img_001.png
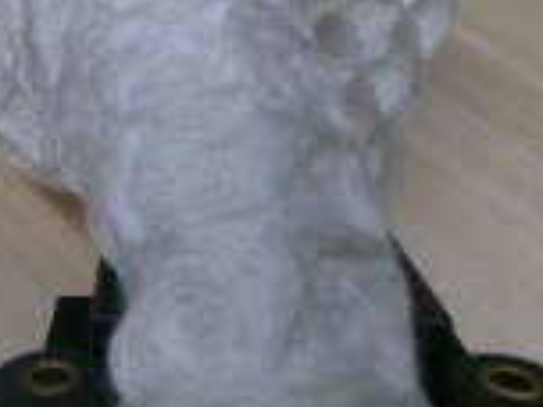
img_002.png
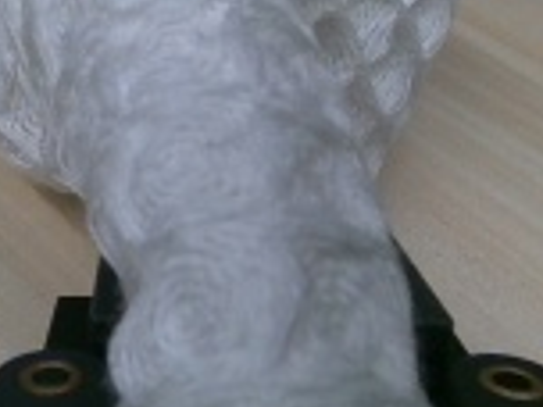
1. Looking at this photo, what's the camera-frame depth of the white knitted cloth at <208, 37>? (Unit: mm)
About 79 mm.
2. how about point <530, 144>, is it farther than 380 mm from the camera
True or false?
False.
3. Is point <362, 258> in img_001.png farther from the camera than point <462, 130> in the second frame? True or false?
False.
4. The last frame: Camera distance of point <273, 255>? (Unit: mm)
About 69 mm.
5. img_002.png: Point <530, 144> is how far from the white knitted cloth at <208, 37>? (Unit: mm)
About 100 mm.
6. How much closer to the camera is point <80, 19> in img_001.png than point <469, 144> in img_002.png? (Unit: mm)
76 mm.
